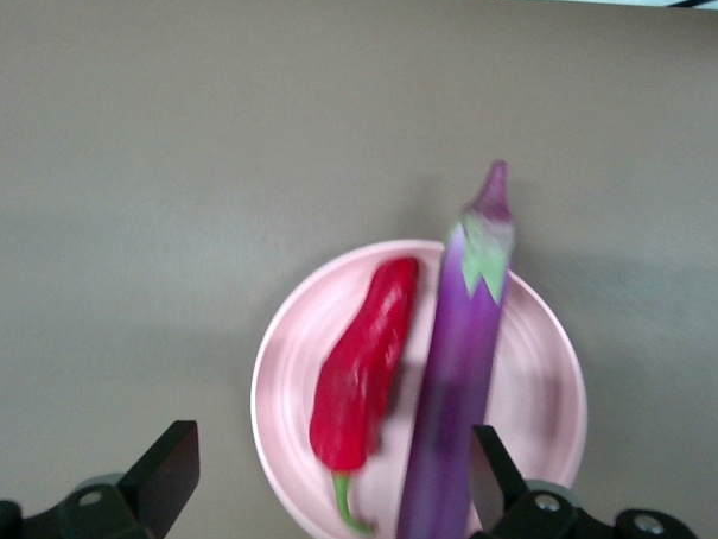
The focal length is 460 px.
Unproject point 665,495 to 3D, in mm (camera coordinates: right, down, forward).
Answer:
(195, 144, 286)

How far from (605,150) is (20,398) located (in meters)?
0.43

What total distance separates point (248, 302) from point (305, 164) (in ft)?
0.33

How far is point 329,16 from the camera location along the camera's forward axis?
0.31 metres

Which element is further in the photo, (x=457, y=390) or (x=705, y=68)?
(x=705, y=68)

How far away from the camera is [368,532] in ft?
0.94

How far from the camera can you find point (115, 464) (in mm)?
317

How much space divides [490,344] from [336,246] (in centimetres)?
12.0

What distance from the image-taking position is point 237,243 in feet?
1.02

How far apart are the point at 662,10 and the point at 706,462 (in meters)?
0.29

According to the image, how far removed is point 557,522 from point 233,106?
0.30m

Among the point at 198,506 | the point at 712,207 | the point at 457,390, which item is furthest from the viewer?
the point at 198,506

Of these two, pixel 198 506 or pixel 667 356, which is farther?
pixel 198 506

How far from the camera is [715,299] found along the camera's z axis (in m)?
0.28

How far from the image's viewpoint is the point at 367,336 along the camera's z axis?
0.874 feet

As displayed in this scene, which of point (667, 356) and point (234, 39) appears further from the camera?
point (234, 39)

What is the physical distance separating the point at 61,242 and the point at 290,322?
0.18m

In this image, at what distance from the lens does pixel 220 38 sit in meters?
0.31

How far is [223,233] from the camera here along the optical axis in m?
0.31

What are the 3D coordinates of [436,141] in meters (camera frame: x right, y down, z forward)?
(0.050, -0.083, 0.300)

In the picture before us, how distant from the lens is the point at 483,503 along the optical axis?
0.427ft

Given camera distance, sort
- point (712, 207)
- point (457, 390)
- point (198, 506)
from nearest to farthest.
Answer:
1. point (457, 390)
2. point (712, 207)
3. point (198, 506)

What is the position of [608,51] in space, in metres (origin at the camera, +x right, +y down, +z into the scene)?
(0.158, -0.138, 0.290)
